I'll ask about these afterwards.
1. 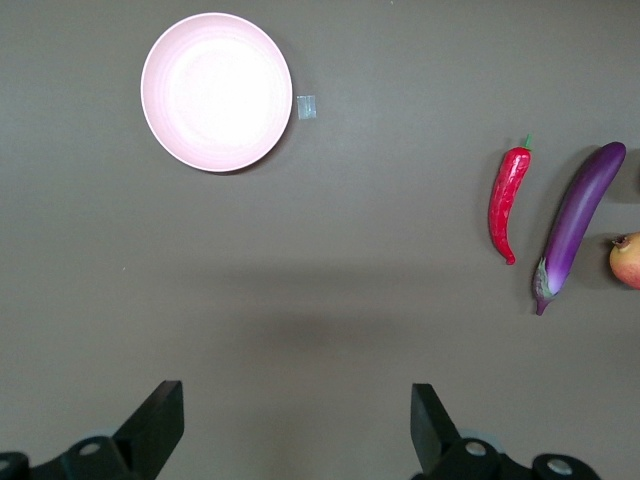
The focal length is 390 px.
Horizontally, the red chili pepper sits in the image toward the right.
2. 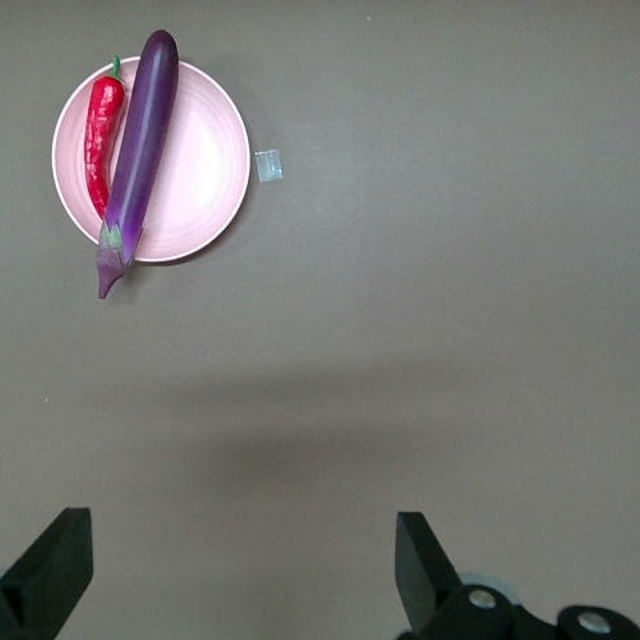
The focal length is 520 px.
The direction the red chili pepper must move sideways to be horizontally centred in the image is right.
